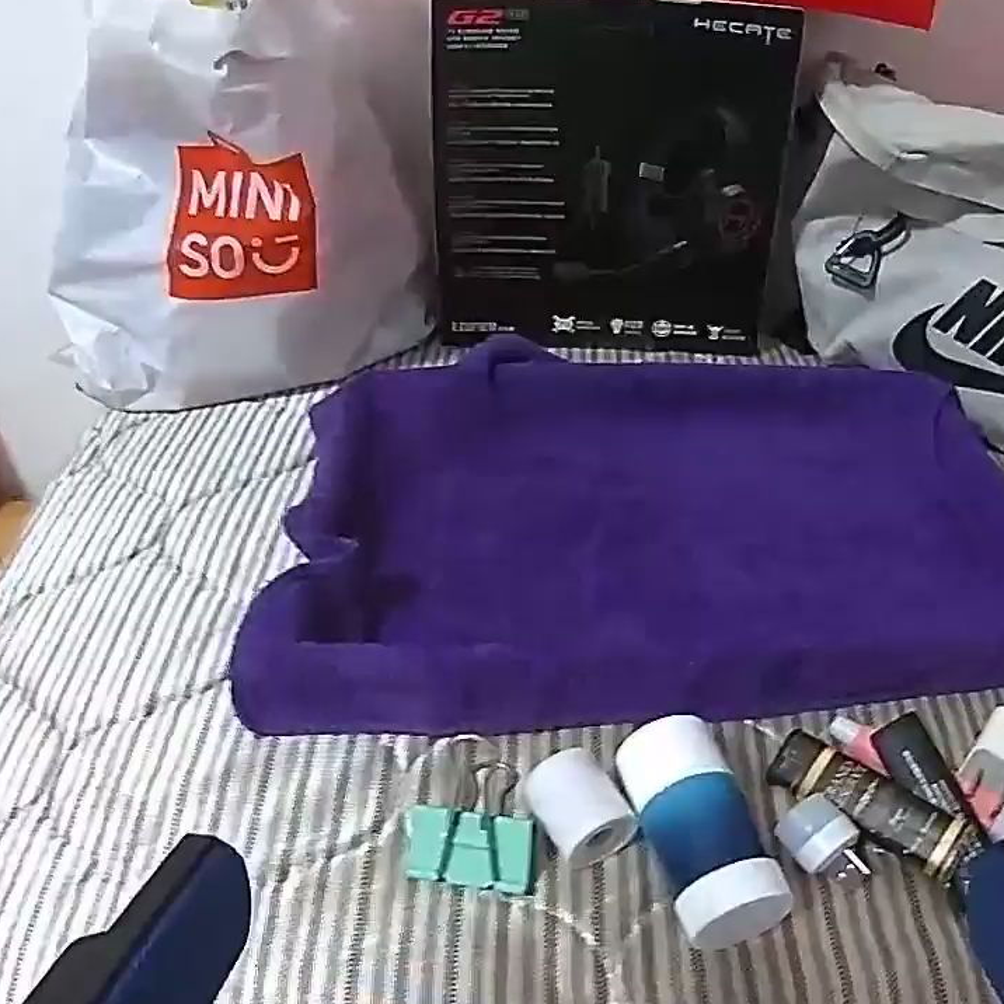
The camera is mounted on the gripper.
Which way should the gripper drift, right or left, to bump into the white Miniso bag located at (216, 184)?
Left
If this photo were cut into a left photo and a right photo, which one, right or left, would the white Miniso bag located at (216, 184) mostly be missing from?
Right
